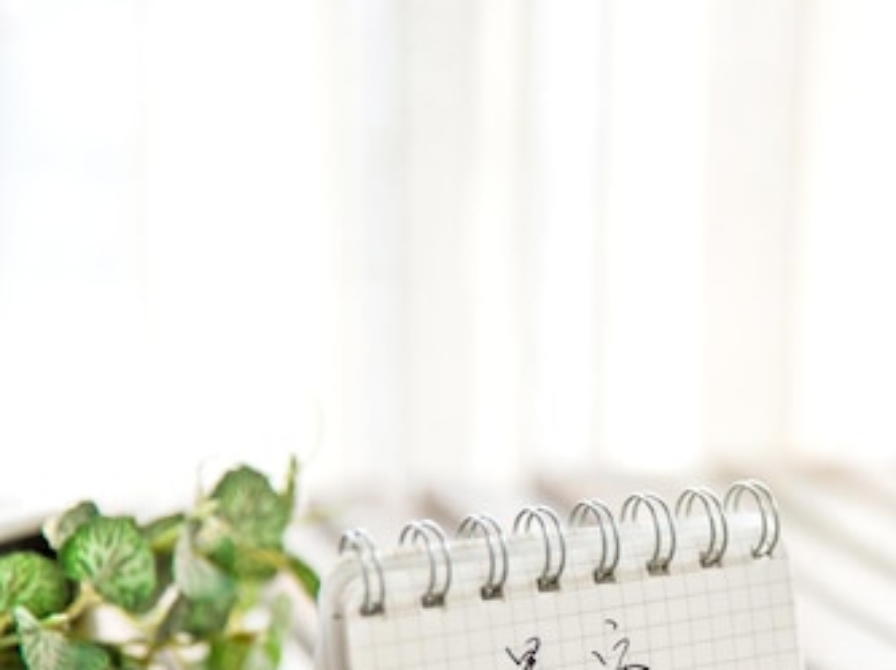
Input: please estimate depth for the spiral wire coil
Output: Measured from the camera, the spiral wire coil is 78.7 centimetres away.
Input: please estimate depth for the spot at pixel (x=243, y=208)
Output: Measured from the camera, the spot at pixel (x=243, y=208) is 116.1 centimetres away.
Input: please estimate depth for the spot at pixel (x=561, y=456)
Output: Measured from the camera, the spot at pixel (x=561, y=456) is 125.8 centimetres away.
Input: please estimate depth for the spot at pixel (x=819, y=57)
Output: Measured from the camera, the spot at pixel (x=819, y=57) is 125.8 centimetres away.
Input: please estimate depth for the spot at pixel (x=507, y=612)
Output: Measured from the camera, the spot at pixel (x=507, y=612) is 77.7 centimetres away.
